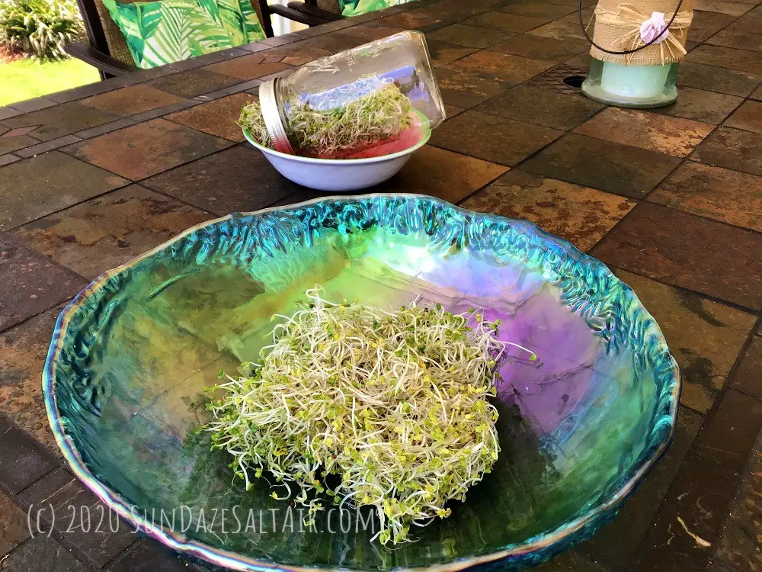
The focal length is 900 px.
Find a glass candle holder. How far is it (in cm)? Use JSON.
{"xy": [631, 84], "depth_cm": 114.8}
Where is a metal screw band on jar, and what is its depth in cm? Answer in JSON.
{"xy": [273, 117], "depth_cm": 84.8}
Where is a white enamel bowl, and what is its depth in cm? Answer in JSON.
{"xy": [337, 167], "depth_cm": 84.2}
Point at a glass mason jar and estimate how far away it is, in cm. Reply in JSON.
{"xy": [354, 100], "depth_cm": 88.5}
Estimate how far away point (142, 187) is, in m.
0.926
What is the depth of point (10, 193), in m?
0.915
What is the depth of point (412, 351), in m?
0.585
